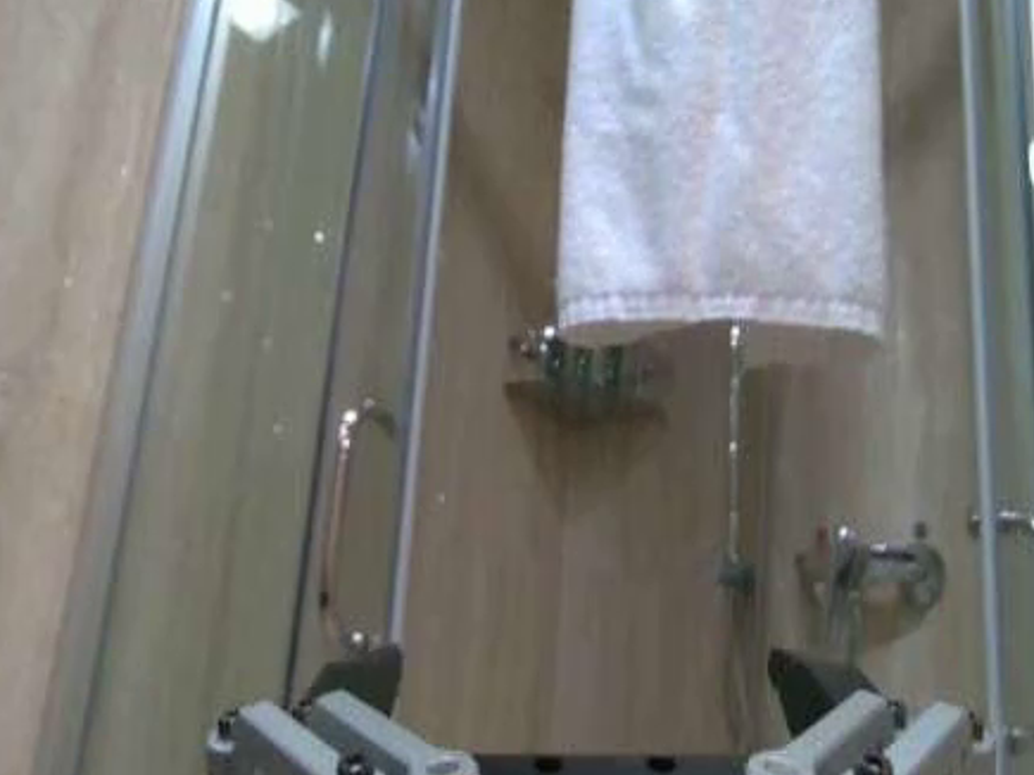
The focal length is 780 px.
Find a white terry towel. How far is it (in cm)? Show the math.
Position in the image: (721, 186)
Opposite edges: (569, 96), (878, 96)
Size in pixels = 878 − 569 = 309 px
Actual size ≈ 20.6 cm
Depth = focal length × actual size ÷ size in pixels = 780 × 20.6 ÷ 309 = 52.0 cm
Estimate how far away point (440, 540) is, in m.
1.245
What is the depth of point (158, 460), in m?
0.840
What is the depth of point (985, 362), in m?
0.683
